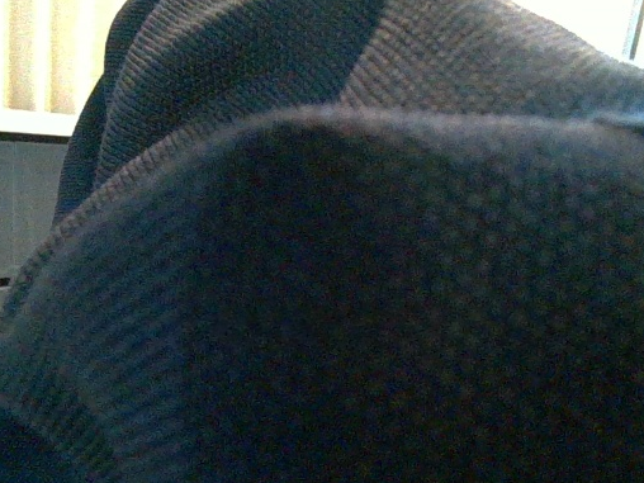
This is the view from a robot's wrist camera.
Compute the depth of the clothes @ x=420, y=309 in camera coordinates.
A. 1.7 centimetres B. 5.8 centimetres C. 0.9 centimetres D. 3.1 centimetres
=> B
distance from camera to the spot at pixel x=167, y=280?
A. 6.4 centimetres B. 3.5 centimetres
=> A
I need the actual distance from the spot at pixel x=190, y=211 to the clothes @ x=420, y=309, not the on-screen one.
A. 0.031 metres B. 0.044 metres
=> A
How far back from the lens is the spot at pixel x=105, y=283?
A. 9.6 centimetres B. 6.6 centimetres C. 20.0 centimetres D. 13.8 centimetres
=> B
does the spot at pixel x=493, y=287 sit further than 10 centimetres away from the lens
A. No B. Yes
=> A
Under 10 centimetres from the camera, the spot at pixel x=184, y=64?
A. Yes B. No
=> A
